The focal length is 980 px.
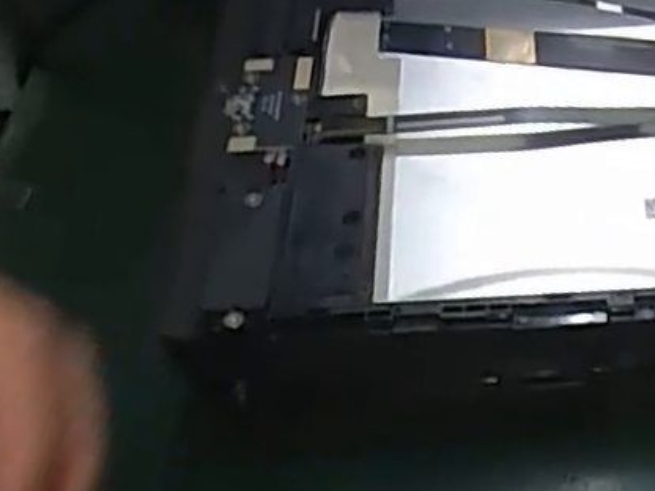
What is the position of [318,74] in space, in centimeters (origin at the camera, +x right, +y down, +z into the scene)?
(-0.2, -5.2, 30.0)

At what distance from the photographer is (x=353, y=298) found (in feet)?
0.818

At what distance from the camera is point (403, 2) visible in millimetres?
312

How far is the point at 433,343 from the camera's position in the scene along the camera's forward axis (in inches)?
9.84

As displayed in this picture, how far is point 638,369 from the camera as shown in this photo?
0.835ft

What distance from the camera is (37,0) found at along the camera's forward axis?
481 mm

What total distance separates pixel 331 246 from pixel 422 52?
7.6 cm

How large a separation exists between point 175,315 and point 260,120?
0.065 metres

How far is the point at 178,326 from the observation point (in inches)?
10.23

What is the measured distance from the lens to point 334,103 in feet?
0.949

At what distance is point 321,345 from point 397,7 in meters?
0.118

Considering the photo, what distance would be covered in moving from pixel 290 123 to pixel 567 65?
0.084 meters

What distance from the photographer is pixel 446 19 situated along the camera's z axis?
0.303 meters

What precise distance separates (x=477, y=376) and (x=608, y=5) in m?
0.125

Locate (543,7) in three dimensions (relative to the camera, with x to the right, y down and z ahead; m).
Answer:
(0.068, -0.075, 0.300)

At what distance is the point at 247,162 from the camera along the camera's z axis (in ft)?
0.938

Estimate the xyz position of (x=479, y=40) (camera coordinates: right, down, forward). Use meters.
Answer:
(0.046, -0.064, 0.298)
